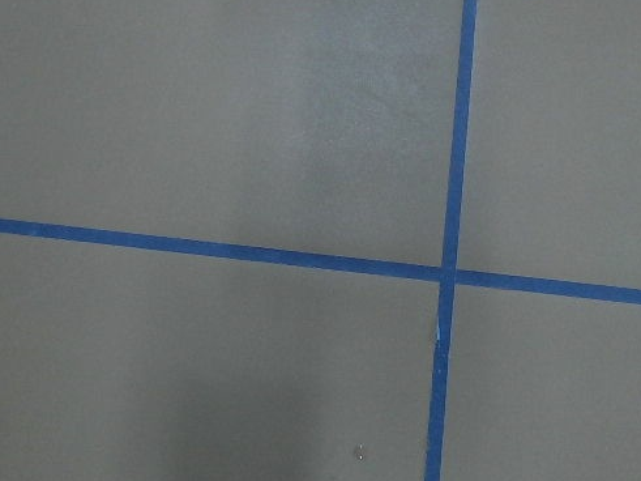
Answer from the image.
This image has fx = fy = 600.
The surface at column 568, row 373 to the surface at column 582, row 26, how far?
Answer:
Looks like 0.252 meters.
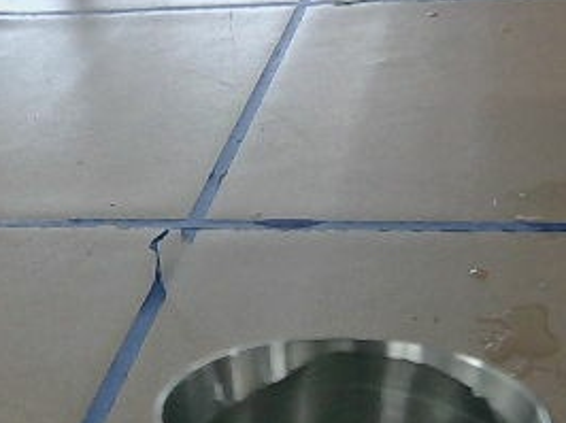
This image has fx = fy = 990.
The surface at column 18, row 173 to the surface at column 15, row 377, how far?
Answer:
Looks like 0.228 meters.
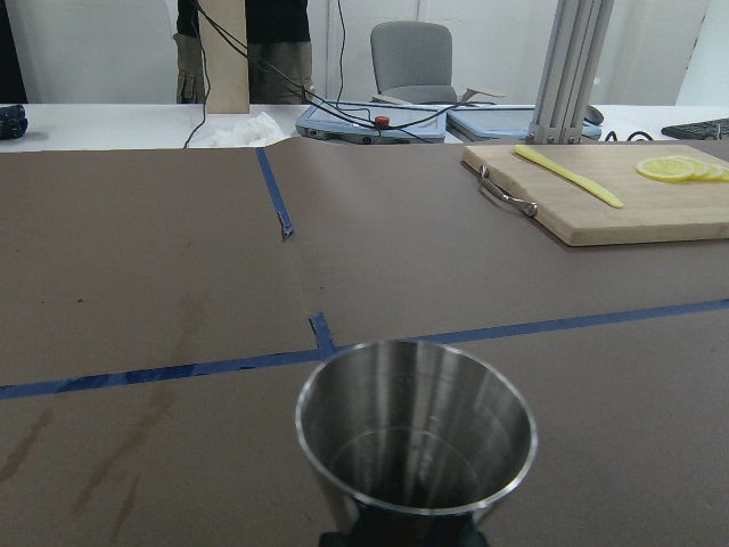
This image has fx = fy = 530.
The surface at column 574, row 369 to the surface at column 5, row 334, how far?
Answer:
Looks like 0.332 meters.
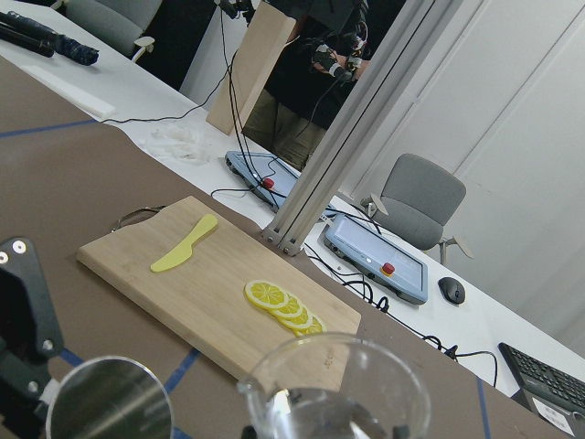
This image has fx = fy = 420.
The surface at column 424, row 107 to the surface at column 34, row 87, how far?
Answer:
Looks like 2.058 meters.
